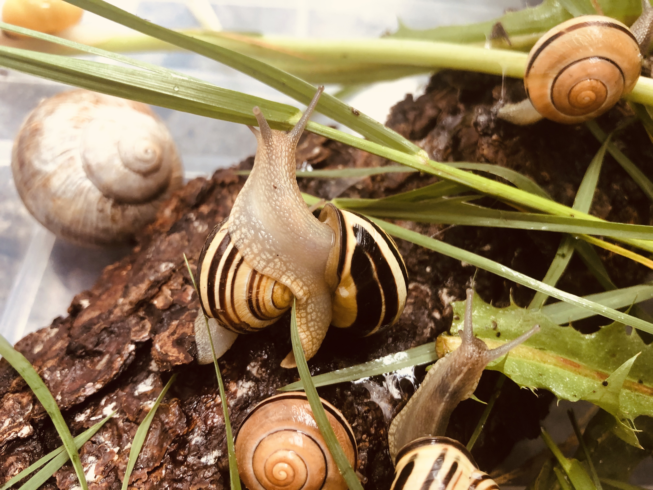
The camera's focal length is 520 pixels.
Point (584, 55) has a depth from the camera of 3.4 inches.
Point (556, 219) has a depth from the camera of 3.3 inches.
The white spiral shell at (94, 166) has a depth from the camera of 4.1 inches.
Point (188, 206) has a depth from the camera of 4.3 inches.
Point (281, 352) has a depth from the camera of 3.5 inches.
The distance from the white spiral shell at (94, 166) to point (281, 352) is 2.1 inches.
